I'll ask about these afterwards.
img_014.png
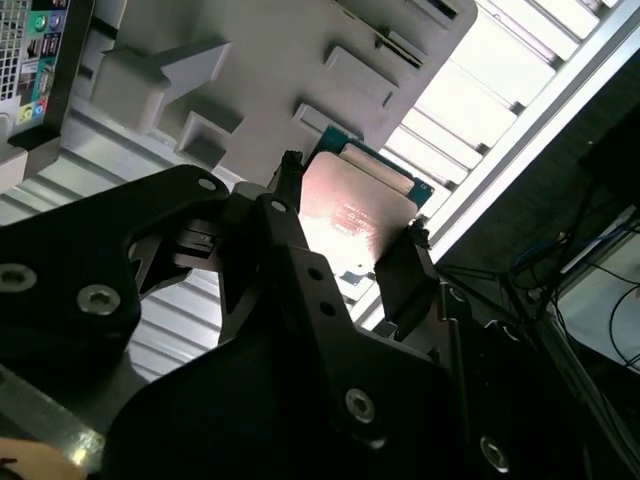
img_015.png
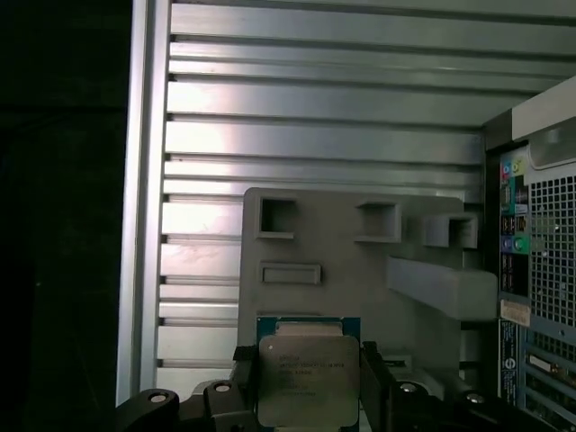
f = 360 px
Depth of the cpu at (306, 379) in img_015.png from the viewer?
The distance from the camera to the cpu at (306, 379) in img_015.png is 14.9 centimeters.
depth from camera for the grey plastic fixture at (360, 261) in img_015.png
The distance from the camera to the grey plastic fixture at (360, 261) in img_015.png is 34.6 centimeters.
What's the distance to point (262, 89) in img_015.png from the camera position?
The estimated depth of point (262, 89) in img_015.png from the camera is 35.5 centimeters.
